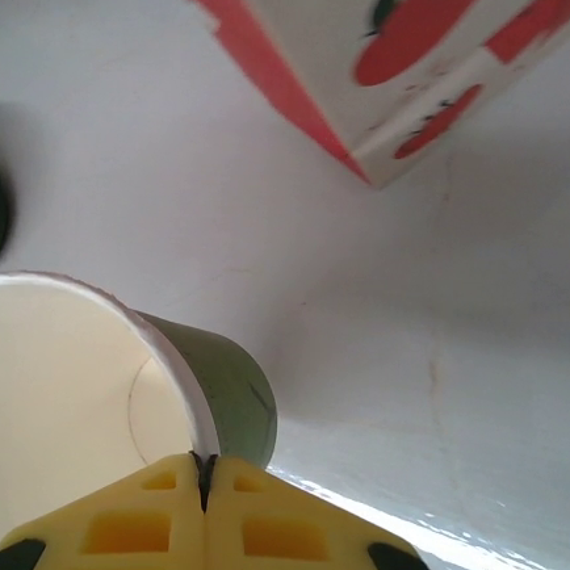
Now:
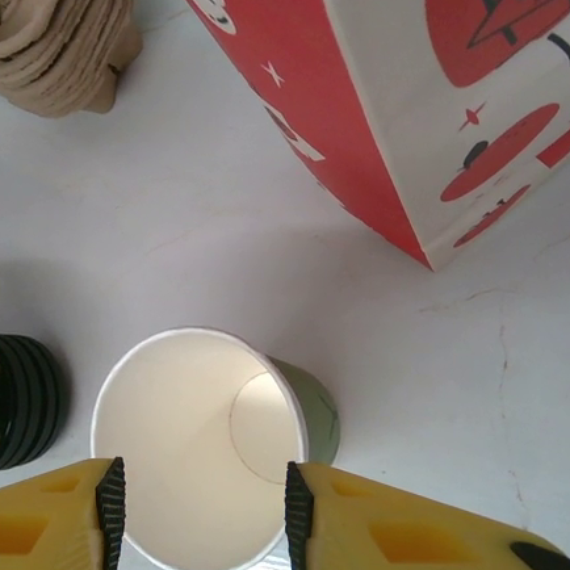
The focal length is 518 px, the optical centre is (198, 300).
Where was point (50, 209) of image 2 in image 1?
[6, 17]
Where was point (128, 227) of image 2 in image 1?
[84, 39]
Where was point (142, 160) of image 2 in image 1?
out of view
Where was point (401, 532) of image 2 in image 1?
on the gripper
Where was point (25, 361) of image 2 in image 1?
out of view
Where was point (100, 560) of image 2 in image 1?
on the gripper
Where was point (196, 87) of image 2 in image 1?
out of view
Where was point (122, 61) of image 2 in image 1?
out of view
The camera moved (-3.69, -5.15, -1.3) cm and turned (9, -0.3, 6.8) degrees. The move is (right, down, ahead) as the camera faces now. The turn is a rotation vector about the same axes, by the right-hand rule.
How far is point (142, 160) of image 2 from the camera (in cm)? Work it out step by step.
Same point in image 1: out of view, so can't triangulate
Depth by eye ~ 35.3 cm
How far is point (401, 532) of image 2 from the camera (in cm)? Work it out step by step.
Same point in image 1: it moves with the camera, so can't triangulate
Depth by eye ~ 7.1 cm
